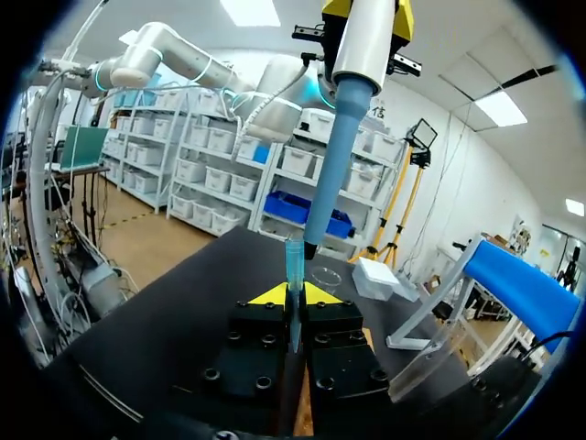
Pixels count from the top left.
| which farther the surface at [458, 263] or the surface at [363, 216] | surface at [363, 216] |
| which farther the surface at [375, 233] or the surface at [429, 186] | surface at [429, 186] |
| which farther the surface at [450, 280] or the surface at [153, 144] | surface at [153, 144] |
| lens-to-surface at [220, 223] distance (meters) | 1.94 |
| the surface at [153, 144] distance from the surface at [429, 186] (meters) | 4.12 |
